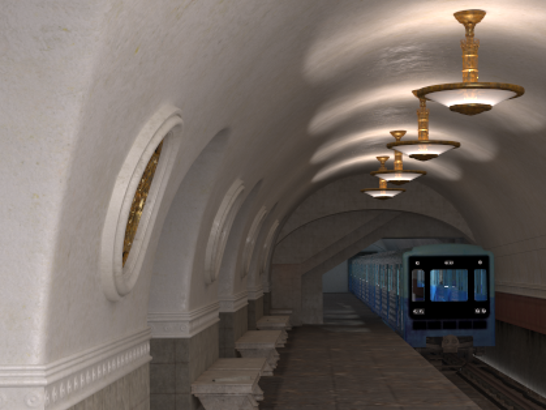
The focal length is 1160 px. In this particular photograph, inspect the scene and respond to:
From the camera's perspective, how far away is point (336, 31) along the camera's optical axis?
1001 cm

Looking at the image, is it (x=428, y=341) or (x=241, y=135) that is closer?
(x=241, y=135)

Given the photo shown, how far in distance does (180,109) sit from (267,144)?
6087 mm

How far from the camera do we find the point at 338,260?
32.3m

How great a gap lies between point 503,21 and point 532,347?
13.6m

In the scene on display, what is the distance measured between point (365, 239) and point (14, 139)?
27401 millimetres

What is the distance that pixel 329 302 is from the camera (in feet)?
165

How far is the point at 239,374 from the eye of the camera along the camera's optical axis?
12.5 meters

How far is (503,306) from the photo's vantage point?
26502 mm

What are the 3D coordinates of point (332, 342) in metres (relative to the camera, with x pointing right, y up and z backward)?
(1.28, -2.93, -24.50)

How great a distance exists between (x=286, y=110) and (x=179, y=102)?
5.17m

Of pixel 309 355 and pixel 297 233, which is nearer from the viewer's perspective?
pixel 309 355

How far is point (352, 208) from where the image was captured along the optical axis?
2993 centimetres

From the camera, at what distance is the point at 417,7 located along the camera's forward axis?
1027 centimetres

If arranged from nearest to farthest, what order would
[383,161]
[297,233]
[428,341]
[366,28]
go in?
[366,28]
[383,161]
[428,341]
[297,233]

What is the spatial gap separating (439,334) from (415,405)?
13425 mm

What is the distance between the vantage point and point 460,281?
26.7m

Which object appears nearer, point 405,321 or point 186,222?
point 186,222

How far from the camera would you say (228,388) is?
11.4m

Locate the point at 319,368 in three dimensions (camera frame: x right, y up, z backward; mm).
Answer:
(753, -2623, -18440)

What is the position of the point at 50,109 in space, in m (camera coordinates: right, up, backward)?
(-0.96, 0.41, -5.14)

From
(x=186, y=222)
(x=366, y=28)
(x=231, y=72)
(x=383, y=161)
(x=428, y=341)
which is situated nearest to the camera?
(x=231, y=72)

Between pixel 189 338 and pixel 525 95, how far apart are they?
18.7 feet
